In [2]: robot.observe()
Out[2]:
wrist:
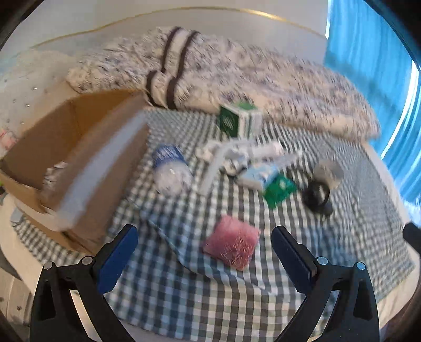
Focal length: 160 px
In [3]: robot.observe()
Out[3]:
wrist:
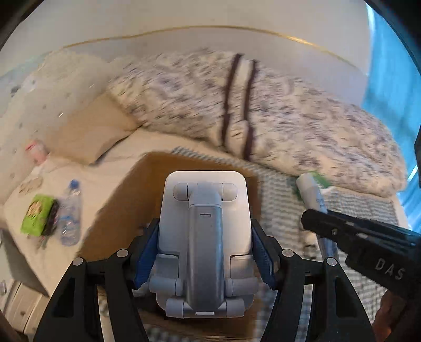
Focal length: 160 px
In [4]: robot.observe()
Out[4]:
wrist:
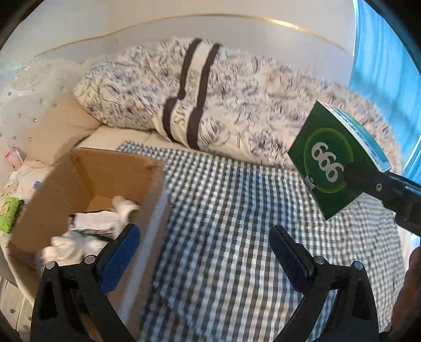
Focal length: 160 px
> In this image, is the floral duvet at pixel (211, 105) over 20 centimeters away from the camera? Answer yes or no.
Yes
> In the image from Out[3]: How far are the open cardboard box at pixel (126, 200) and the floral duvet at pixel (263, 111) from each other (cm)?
65 centimeters
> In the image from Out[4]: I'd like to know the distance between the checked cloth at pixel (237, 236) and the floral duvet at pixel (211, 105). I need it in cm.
47 centimeters
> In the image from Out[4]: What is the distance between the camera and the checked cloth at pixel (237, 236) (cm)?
31 centimeters
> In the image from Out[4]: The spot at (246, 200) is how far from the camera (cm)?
37 centimeters
